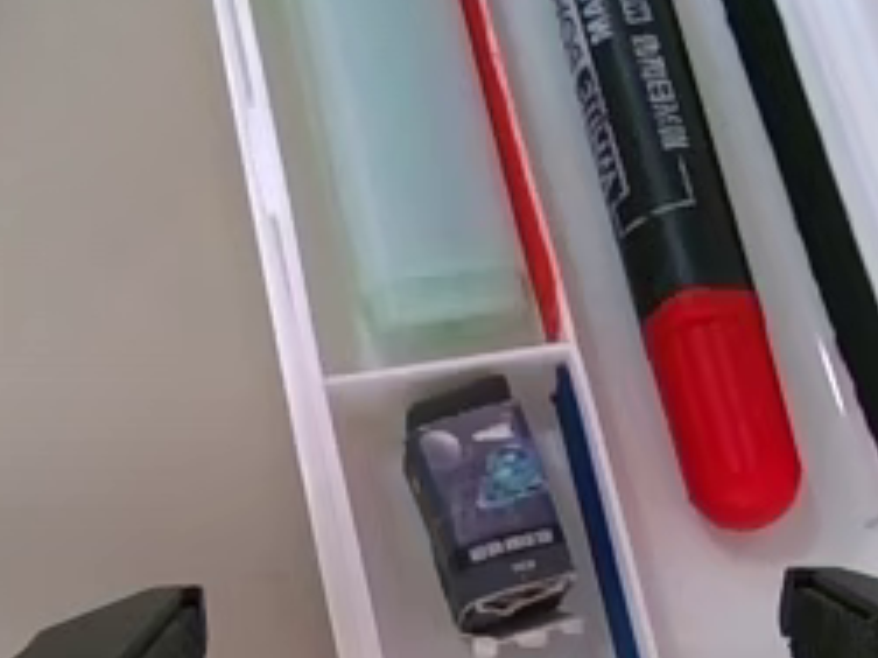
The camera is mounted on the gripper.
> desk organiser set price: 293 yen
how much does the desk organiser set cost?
it costs 293 yen.
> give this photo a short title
stationery in a divided tray
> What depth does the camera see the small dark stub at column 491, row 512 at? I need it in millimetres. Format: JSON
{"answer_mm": 193}
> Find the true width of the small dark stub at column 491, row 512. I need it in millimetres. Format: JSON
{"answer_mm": 17}
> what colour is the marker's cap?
the marker's cap is red.
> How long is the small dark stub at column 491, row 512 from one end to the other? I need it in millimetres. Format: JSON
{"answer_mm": 35}
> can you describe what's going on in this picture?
a white divided tray sits on a plain greyish-beige surface, holding a marker and some other small items in its compartments. one section has a small dark piece with a space-themed wrapper, and another has a pale green translucent item. dark gripper tips poke in at the bottom corners.
